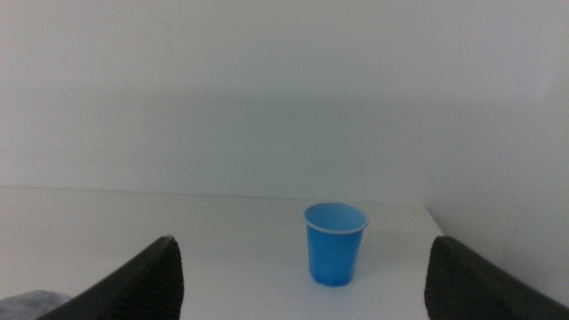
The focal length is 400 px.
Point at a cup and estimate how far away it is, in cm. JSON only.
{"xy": [336, 221], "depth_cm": 46.5}
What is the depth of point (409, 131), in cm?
62.6
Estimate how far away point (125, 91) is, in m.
0.619
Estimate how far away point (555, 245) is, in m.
0.566
